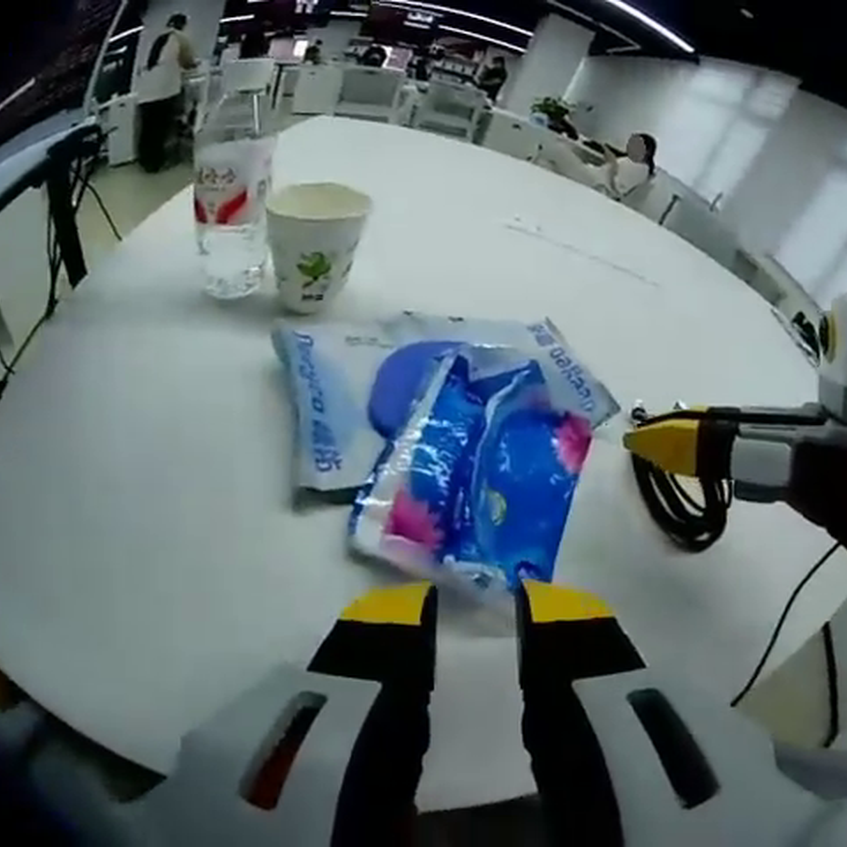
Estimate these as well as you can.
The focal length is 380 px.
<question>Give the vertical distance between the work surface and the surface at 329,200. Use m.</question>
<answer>0.071</answer>
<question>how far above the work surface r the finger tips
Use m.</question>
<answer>0.055</answer>
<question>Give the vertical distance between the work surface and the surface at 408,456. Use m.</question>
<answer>0.018</answer>
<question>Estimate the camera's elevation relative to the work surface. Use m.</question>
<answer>0.178</answer>
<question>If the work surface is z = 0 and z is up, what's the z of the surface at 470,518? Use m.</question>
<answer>0.029</answer>
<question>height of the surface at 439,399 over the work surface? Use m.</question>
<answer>0.022</answer>
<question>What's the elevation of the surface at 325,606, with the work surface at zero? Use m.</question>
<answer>0.000</answer>
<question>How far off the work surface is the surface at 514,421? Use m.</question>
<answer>0.024</answer>
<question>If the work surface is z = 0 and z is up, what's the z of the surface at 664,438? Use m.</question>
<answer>0.068</answer>
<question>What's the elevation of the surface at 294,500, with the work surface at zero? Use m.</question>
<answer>0.000</answer>
